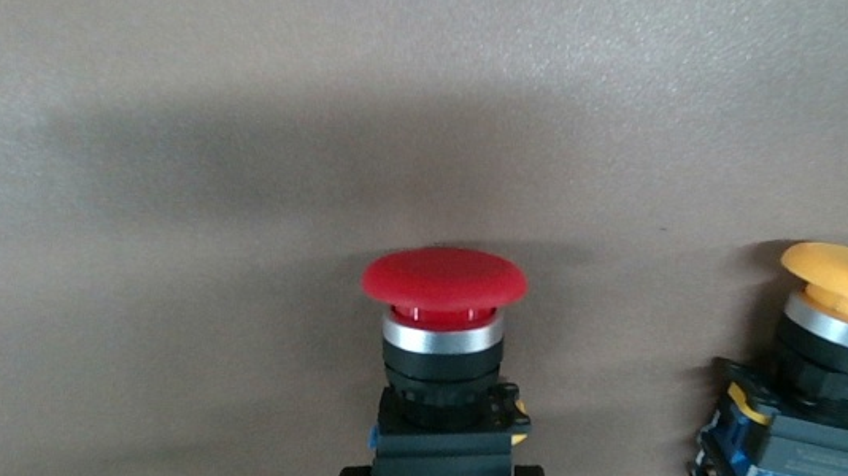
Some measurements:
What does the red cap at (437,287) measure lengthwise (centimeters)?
3.8
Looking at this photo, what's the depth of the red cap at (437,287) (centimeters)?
14.0
